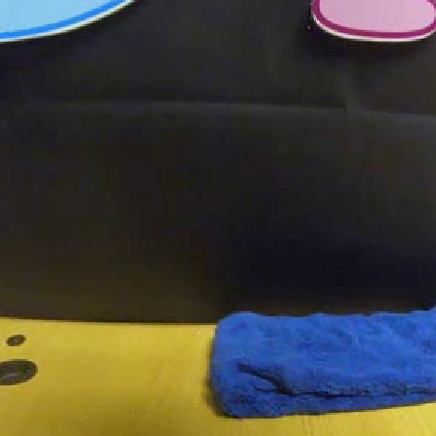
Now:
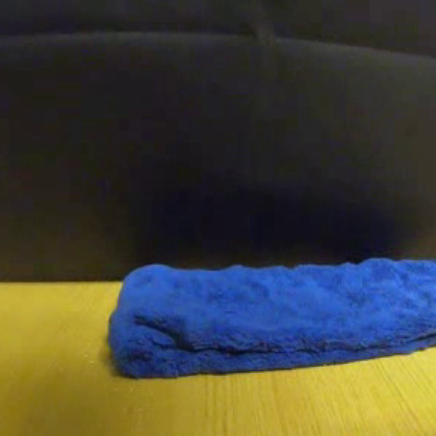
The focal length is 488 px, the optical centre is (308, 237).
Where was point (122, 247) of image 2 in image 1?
[207, 290]
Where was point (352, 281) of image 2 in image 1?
[425, 329]
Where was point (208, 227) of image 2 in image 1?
[296, 278]
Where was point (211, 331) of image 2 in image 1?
[308, 378]
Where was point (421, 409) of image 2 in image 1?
out of view
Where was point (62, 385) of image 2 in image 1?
[168, 424]
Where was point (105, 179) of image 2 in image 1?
[203, 234]
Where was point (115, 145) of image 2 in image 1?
[213, 203]
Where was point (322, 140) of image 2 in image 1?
[403, 201]
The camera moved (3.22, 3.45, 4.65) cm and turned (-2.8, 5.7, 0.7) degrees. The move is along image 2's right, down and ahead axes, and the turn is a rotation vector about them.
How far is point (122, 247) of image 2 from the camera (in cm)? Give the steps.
Same point in image 1: (207, 290)
Lens distortion: too large to triangulate
Estimated depth ≈ 45.1 cm
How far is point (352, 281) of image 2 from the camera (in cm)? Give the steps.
Same point in image 1: (425, 329)
Lens distortion: too large to triangulate
Estimated depth ≈ 46.3 cm
